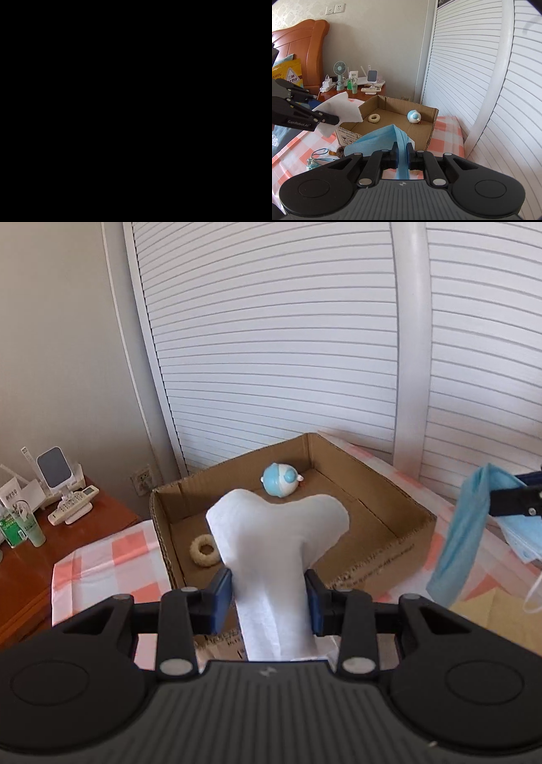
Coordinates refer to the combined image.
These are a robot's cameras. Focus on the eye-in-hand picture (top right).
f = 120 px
Of the pair the blue mask at (x=380, y=142) and the surface at (x=405, y=71), the one farther out is the surface at (x=405, y=71).
Along the camera's viewing axis, the surface at (x=363, y=65) is 0.960 m out.
Measured in 3D, the distance from the blue mask at (x=380, y=142) to the surface at (x=363, y=65) is 0.980 m.
Of the surface at (x=363, y=157) and the surface at (x=423, y=67), the one in front from the camera's view is the surface at (x=363, y=157).
In this image, the depth of the surface at (x=315, y=36) is roughly 0.631 m.
Seen from the camera, of the surface at (x=466, y=110) and the surface at (x=360, y=163) the further one is the surface at (x=466, y=110).
The direct distance between the surface at (x=405, y=71) and the surface at (x=466, y=110) works out to 0.700 m.
